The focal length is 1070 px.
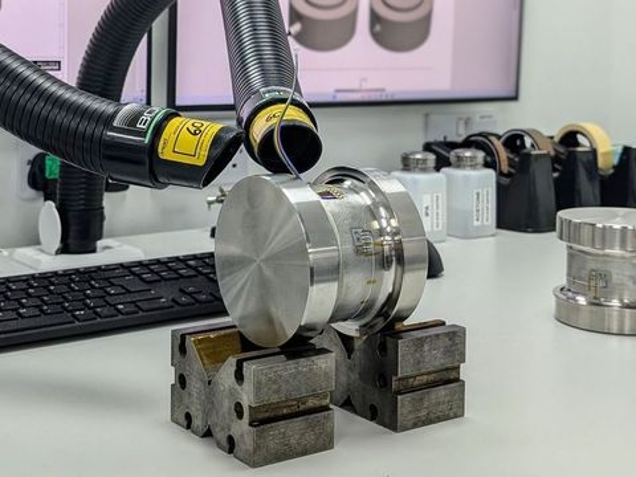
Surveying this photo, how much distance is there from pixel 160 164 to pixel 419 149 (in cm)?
112

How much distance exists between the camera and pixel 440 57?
191 cm

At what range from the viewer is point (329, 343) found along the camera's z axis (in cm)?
92

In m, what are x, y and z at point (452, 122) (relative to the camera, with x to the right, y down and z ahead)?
(0.25, -0.21, 1.97)

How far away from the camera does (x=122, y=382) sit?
3.16 ft

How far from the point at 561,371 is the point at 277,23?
0.43m

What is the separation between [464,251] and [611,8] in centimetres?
86

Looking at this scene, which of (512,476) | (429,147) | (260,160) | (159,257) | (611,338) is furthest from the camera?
(429,147)

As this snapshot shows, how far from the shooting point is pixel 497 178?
5.83ft

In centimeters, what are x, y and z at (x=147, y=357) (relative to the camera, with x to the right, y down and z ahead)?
(-16, 11, 103)

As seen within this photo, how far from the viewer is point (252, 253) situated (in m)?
0.83

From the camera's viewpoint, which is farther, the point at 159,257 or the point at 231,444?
the point at 159,257

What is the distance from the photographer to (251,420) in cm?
78

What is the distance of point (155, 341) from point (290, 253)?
34cm

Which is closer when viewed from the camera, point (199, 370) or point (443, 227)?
point (199, 370)

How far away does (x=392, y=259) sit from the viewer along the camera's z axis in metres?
0.84

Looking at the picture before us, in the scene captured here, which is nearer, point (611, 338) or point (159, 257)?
point (611, 338)

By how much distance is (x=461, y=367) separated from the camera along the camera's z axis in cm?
102

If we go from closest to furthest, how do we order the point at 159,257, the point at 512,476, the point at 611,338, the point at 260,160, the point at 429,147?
the point at 512,476 < the point at 260,160 < the point at 611,338 < the point at 159,257 < the point at 429,147

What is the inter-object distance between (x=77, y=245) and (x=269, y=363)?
72cm

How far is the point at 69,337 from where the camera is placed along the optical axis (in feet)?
3.54

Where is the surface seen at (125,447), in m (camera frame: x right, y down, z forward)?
(-0.15, 0.16, 0.81)

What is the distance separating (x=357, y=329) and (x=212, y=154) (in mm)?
189
